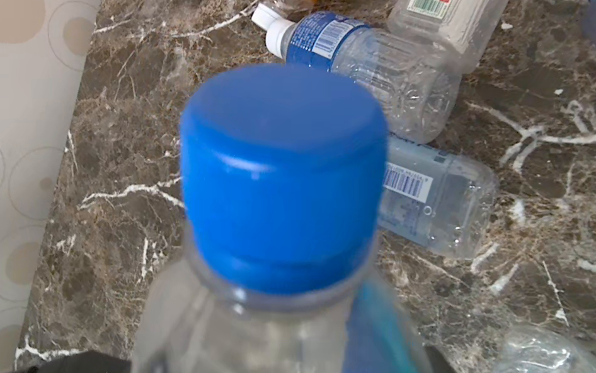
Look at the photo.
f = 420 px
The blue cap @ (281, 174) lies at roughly 55 mm from the camera.
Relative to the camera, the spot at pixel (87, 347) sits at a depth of 505 mm.
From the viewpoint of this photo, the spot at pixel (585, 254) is 258 mm away.
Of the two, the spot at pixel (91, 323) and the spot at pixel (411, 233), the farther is the spot at pixel (91, 323).
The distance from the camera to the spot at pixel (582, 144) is 263 mm.
